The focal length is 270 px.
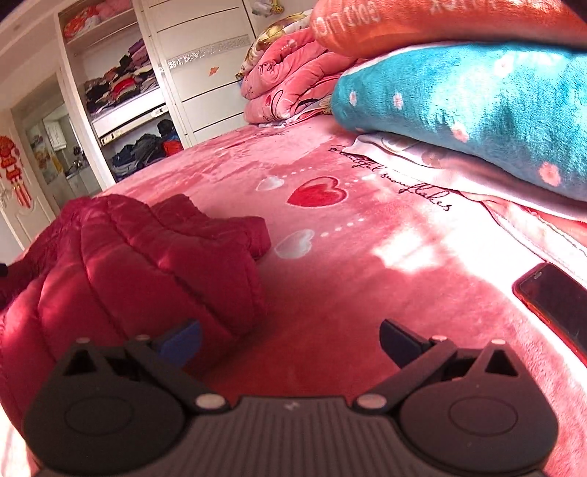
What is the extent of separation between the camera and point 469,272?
0.657ft

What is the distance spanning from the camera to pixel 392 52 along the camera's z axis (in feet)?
0.954

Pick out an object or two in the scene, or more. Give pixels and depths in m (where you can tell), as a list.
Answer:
- jacket (146, 257)
- blue pillow (477, 106): 0.194 m
- phone (553, 297)

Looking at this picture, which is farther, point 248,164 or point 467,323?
point 248,164

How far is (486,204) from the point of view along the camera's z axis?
262mm

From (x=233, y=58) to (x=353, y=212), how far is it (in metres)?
2.238

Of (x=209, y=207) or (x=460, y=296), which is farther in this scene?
(x=209, y=207)

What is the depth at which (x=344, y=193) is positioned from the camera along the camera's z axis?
0.364m

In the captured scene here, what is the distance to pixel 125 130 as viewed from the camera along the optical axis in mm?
1816

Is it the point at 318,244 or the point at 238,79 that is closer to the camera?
the point at 318,244

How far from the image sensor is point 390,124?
1.127 ft

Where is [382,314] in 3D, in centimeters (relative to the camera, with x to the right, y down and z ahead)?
(6.7, 4.3, 19.3)

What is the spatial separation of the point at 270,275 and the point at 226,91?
2.228m

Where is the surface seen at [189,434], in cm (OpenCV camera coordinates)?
(-2.1, 3.6, 4.4)

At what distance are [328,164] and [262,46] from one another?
0.762 metres

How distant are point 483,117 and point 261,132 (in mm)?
849

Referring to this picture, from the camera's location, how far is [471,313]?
0.552ft

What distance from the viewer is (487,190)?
25.3cm
